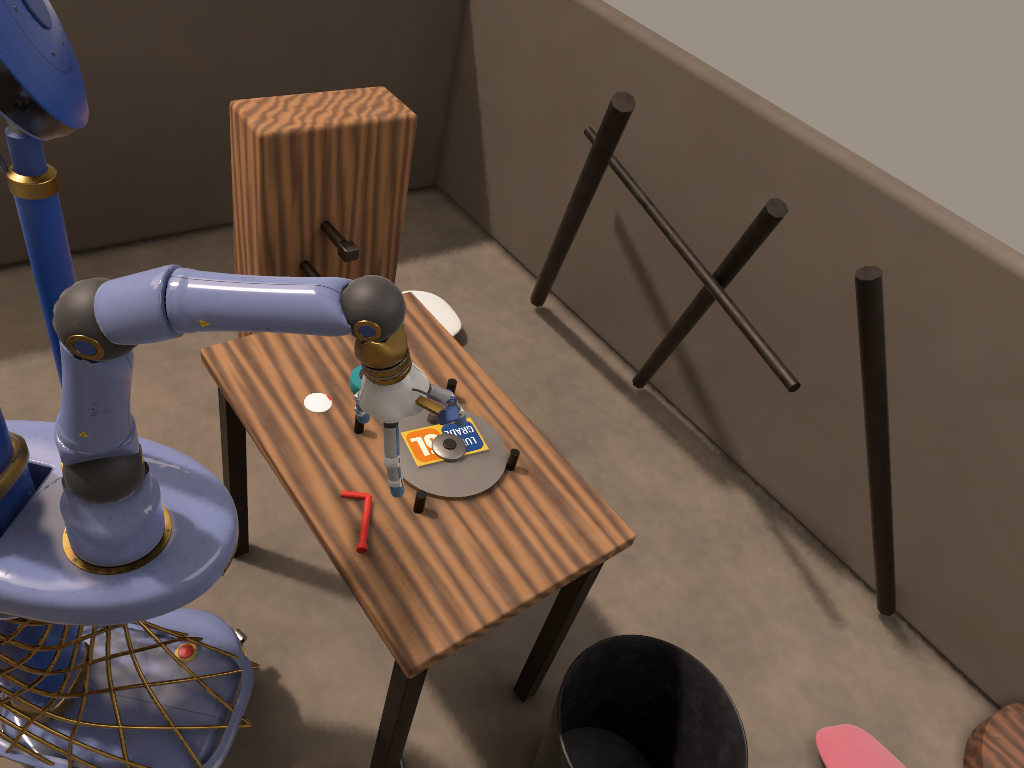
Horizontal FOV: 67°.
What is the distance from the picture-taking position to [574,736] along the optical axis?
6.884 feet

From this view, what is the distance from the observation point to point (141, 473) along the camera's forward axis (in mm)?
1152

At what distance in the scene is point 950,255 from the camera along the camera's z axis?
84.68 inches

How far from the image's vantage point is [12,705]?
1.601m

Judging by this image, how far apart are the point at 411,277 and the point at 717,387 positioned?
1.401 metres

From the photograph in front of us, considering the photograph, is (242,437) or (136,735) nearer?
(136,735)

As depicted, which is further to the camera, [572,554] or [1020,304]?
[1020,304]

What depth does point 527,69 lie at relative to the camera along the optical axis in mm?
3230

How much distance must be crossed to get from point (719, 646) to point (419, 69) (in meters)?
2.684

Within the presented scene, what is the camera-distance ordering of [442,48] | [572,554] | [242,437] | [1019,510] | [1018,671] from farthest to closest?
[442,48], [1018,671], [1019,510], [242,437], [572,554]

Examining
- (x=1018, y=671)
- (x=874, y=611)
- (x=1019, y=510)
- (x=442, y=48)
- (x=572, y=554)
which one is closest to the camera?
(x=572, y=554)

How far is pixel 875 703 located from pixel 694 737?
32.08 inches

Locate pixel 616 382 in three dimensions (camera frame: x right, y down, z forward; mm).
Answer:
(432, -6, 3213)

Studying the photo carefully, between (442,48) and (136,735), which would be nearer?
(136,735)

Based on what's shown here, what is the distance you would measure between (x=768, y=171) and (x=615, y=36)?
799mm

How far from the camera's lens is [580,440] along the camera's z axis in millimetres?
2925

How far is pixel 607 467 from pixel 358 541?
150.9cm

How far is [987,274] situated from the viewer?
209.2cm

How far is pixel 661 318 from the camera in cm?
306.3

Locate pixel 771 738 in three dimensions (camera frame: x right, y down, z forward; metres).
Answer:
(0.743, 1.016, 2.225)

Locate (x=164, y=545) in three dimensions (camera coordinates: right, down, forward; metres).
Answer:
(-0.565, 0.262, 1.262)

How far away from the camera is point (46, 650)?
4.463 feet

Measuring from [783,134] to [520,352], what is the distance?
1.307 meters
